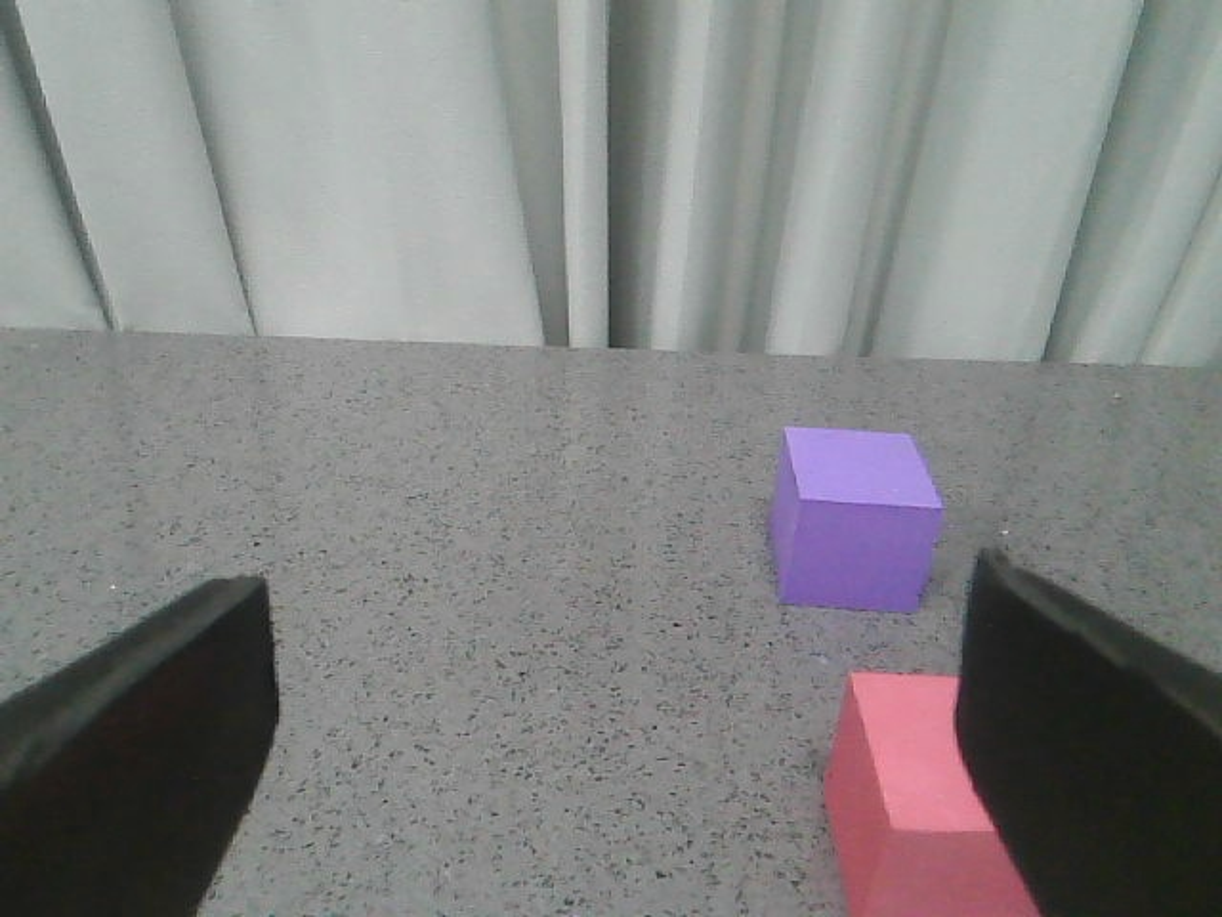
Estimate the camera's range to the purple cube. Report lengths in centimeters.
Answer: That's 39.7 centimetres.
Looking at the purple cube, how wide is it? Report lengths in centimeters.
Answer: Something like 7.8 centimetres.
